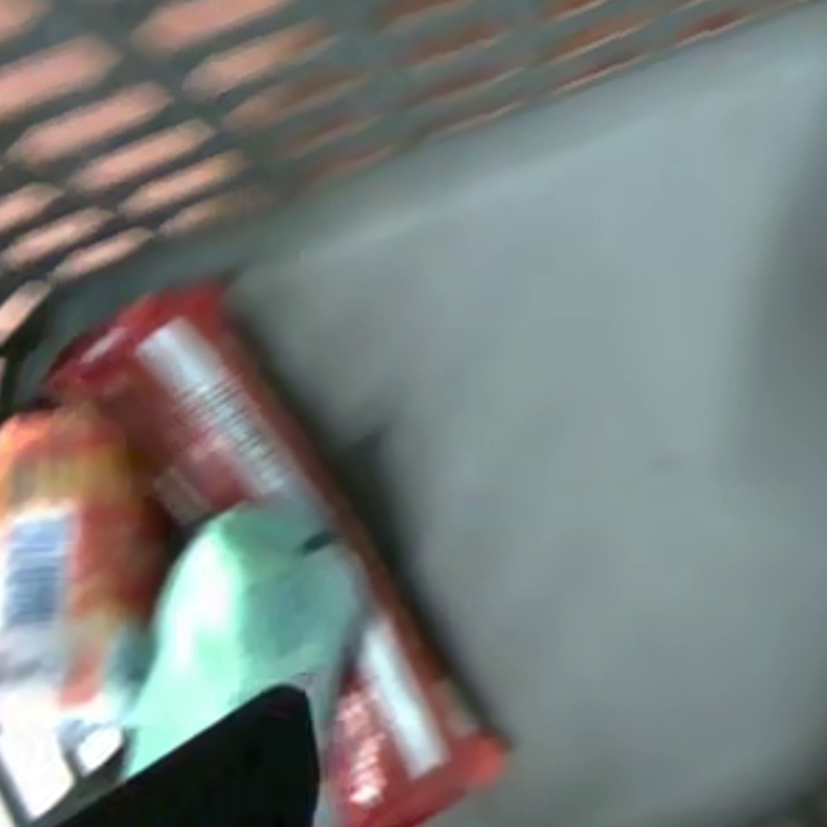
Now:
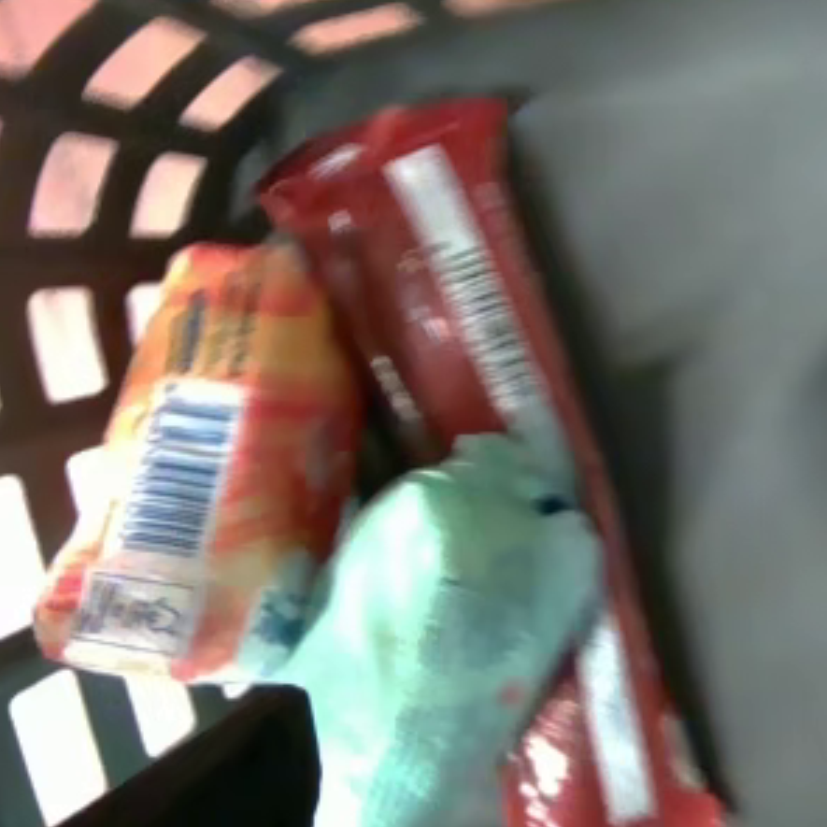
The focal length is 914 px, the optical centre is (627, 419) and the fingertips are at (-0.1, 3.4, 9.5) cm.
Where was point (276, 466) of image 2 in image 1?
[101, 556]
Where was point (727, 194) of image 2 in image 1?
[391, 311]
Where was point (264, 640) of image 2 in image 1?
[120, 672]
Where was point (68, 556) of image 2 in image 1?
out of view
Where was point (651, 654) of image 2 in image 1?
[416, 636]
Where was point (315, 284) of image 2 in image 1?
[107, 429]
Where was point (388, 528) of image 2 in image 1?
[197, 576]
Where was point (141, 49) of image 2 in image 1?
out of view
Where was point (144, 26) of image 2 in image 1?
out of view
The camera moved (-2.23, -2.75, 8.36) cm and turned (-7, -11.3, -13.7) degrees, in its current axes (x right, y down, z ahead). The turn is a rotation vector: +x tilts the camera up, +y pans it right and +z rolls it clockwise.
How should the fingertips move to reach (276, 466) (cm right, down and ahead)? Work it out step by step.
In image 1: (101, 556)
Lens distortion: small
With the camera's turn undone = (101, 556) rotated by (7, 11.3, 13.7) degrees = (316, 341)
Disparity in y = 341 - 466 = -125 px
Pixels from centre = 341 - 419 = -78 px
Depth = (focal length · move down - pixels from centre · move ahead) / disparity = (914 · (-2.75) - (-78) · 8.36) / (-125) = (-2513.5 - (-652.08)) / (-125) = -1861.42 / (-125) = 14.9 cm
Right of the camera = (x - centre x) · depth / focal length = (276 - 627) · 14.9 / 914 = -5.7 cm
Down from the camera = (y - centre y) · depth / focal length = (466 - 419) · 14.9 / 914 = 0.8 cm
From the fingertips = (right, down, depth) - fingertips = (-5.7, 0.8, 14.9) - (-0.1, 3.4, 9.5) = (-5.6, -2.6, 5.4) cm
Between the fingers? no
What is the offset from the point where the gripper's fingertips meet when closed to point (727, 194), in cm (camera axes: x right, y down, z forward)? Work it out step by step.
In image 1: (391, 311)
Lens distortion: small
With the camera's turn undone = (391, 311) rotated by (7, 11.3, 13.7) degrees = (616, 169)
Disparity in x = 616 - 727 = -111 px
Pixels from centre = 616 - 627 = -11 px
Depth = (focal length · move right - pixels from centre · move ahead) / disparity = (914 · (-2.23) - (-11) · 8.36) / (-111) = (-2038.22 - (-91.96)) / (-111) = -1946.26 / (-111) = 17.5 cm
Right of the camera = (x - centre x) · depth / focal length = (727 - 627) · 17.5 / 914 = 1.9 cm
Down from the camera = (y - centre y) · depth / focal length = (194 - 419) · 17.5 / 914 = -4.3 cm
From the fingertips = (right, down, depth) - fingertips = (1.9, -4.3, 17.5) - (-0.1, 3.4, 9.5) = (2.0, -7.7, 8.0) cm
Between the fingers? no
